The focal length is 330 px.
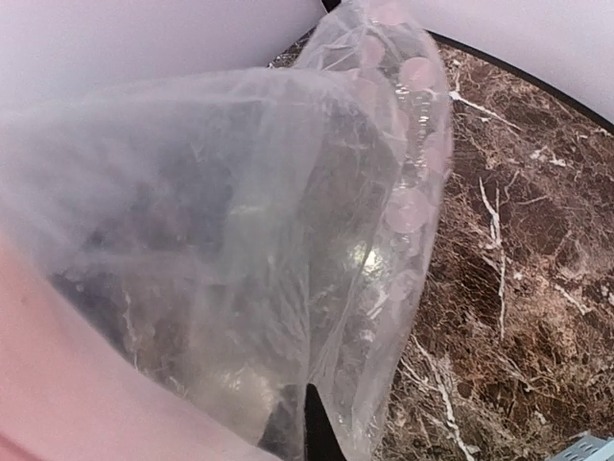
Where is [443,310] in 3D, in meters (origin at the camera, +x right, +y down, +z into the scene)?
(0.140, 0.076, 0.289)

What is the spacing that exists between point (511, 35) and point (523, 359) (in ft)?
1.29

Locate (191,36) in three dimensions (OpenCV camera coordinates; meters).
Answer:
(-0.200, -0.363, 0.521)

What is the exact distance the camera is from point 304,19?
2.024 ft

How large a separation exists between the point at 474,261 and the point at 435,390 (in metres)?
0.13

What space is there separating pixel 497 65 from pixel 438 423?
44.3cm

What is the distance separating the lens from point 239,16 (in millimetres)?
542

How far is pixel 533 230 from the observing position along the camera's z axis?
0.892 feet

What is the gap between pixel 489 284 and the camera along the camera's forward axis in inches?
10.88

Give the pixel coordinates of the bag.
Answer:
[288,240]

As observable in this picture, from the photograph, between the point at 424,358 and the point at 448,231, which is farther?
the point at 448,231

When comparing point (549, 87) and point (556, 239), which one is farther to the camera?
point (549, 87)

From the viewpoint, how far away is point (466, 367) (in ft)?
0.85

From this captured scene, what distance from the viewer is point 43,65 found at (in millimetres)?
392

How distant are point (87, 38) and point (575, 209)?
0.73m

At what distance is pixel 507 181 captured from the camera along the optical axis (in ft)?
0.99

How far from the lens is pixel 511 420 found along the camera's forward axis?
0.713ft
